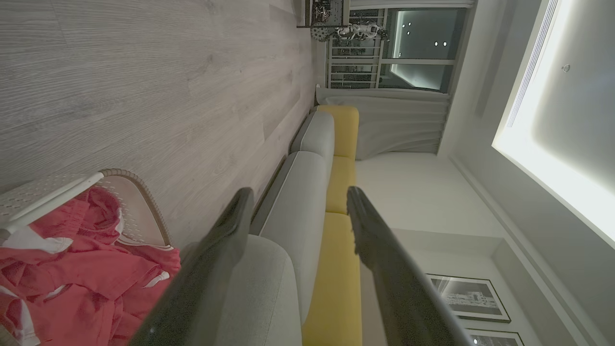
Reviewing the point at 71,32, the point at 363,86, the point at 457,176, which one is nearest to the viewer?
the point at 71,32

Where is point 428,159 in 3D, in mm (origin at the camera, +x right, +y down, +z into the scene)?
(1966, -77, 3732)

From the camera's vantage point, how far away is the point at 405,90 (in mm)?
3557

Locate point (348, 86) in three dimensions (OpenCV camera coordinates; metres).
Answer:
(0.677, -1.246, 3.742)

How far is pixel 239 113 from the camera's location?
105.6 cm

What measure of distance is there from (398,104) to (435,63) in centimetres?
86.4

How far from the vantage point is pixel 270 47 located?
1.408 m

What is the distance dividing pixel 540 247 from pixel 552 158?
34.02 inches

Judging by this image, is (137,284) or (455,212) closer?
(137,284)

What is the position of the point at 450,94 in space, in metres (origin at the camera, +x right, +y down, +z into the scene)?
(2.224, -1.075, 3.536)

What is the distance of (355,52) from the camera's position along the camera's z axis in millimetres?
3515

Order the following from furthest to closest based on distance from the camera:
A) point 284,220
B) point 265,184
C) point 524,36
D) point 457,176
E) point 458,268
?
point 457,176 → point 524,36 → point 458,268 → point 265,184 → point 284,220

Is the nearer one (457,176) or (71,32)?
(71,32)

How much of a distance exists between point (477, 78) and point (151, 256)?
4.206 metres

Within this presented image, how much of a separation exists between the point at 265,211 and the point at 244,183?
0.198m

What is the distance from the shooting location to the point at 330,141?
228.7 cm

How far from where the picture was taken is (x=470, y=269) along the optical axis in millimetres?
2231

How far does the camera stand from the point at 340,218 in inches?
81.44

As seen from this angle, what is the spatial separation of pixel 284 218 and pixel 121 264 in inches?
32.71

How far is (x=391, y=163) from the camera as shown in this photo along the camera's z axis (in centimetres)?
360.5

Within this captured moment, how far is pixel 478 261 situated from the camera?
232.0cm

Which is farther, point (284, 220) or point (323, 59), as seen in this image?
point (323, 59)

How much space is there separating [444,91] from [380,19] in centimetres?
150.9
